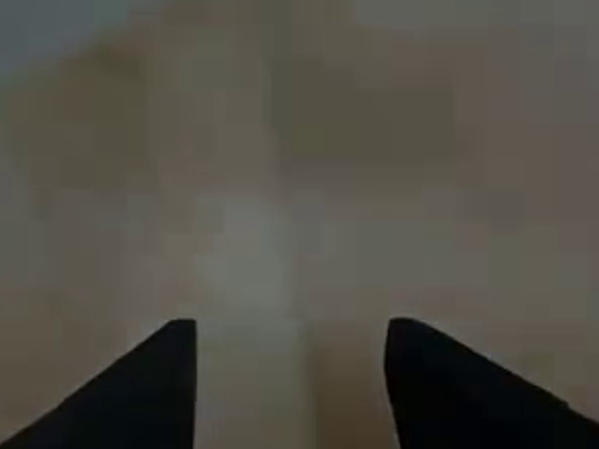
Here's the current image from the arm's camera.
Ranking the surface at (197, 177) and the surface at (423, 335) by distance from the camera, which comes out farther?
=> The surface at (197, 177).
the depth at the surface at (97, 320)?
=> 146 mm.
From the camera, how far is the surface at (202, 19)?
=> 128 mm.
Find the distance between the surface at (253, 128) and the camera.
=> 135 mm.
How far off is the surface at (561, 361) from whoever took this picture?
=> 156 mm.
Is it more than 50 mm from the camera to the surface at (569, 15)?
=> Yes.
